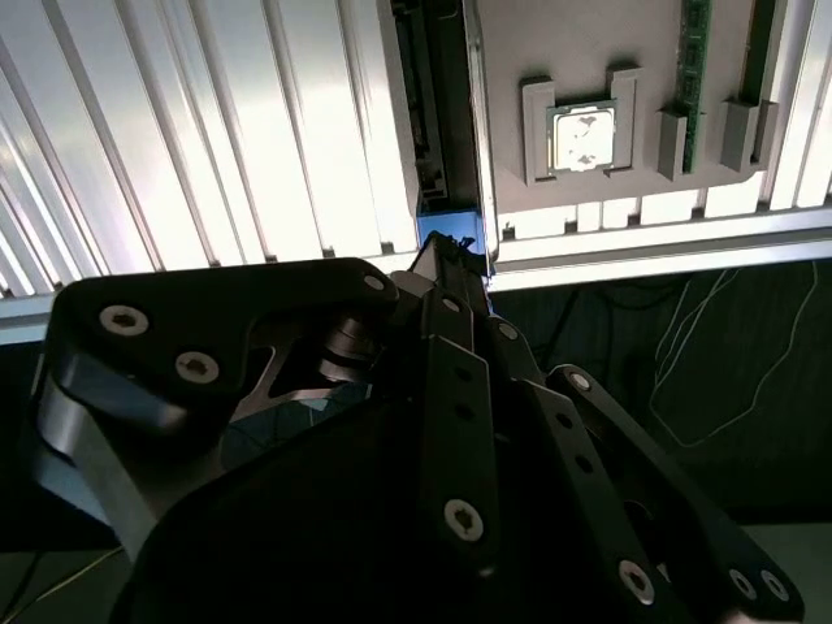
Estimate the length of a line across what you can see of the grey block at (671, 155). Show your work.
Real size ≈ 3.5 cm
Edge pixels: (671, 181), (673, 113)
Apparent size = √((673 − 671)² + (181 − 113)²) = 68 px
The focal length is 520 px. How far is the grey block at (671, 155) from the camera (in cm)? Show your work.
Distance from the camera = focal length × real size / apparent size = 520 × 3.5 / 68 = 26.8 cm
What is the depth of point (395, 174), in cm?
31.4
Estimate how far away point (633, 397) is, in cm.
140.7
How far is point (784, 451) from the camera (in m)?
1.52
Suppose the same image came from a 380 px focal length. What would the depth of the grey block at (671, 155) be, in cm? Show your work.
Distance from the camera = focal length × real size / apparent size = 380 × 3.5 / 68 = 19.6 cm
